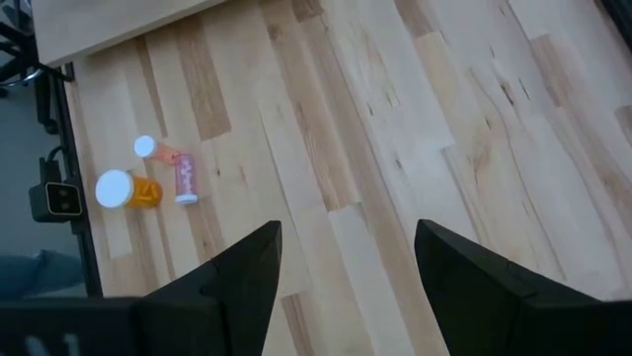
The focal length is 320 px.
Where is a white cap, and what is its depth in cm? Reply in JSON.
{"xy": [115, 183], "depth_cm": 36.8}
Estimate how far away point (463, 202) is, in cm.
37.5
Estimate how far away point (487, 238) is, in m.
0.365
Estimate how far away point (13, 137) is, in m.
1.471
